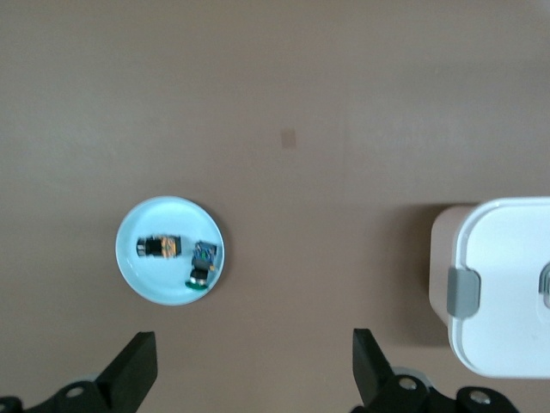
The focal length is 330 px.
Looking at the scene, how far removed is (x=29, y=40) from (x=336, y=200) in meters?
0.571

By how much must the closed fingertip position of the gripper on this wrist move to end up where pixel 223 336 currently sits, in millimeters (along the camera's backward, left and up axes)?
(-430, 86, -164)

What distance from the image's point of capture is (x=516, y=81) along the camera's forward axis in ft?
1.759

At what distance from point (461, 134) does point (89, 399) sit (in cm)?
60.2

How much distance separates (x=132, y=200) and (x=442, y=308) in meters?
0.529

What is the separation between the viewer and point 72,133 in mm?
559

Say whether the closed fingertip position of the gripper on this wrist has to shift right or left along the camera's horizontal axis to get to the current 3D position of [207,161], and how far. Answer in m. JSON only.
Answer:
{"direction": "left", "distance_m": 0.108}

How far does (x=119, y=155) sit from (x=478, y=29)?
2.040ft

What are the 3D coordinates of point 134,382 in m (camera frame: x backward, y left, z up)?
(-0.128, 0.055, -0.067)

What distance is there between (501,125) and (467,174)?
95 millimetres

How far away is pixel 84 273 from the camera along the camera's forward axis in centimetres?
58.7

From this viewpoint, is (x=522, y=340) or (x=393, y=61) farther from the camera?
(x=393, y=61)

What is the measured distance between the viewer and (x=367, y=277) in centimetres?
57.7

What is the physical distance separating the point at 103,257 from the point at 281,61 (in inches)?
17.84

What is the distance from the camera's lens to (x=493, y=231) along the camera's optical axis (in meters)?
0.414

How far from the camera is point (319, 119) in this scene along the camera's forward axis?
0.549m

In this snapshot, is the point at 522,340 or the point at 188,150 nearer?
the point at 522,340

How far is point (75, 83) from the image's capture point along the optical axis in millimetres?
550

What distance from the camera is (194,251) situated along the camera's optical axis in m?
0.554

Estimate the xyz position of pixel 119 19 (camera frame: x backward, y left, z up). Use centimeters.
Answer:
(-53.8, 25.7, 31.1)

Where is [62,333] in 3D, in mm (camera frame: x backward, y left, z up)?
(-600, 392, -224)

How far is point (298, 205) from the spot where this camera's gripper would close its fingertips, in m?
0.410

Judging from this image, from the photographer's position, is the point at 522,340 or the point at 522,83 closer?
the point at 522,340

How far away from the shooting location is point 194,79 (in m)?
0.545

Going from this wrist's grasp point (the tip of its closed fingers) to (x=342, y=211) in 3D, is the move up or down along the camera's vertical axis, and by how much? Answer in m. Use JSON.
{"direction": "up", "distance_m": 0.061}
